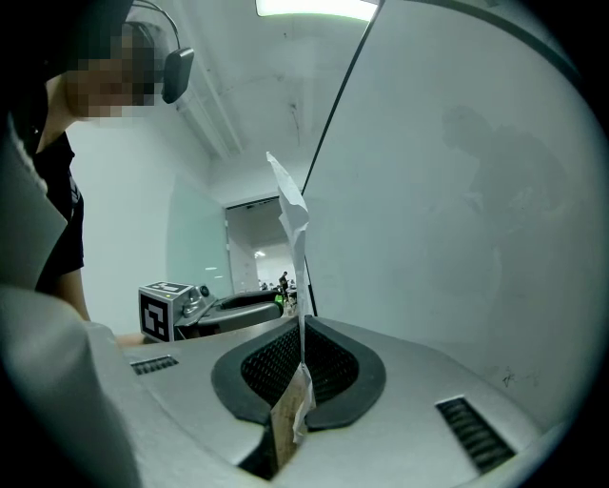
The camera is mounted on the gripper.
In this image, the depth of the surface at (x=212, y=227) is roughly 1.6 m.
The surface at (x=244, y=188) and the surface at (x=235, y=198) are 0.2 m apart.
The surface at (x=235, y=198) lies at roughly 2.0 m from the camera.
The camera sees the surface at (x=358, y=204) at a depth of 0.4 m.
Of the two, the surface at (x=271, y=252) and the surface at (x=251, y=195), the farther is the surface at (x=271, y=252).
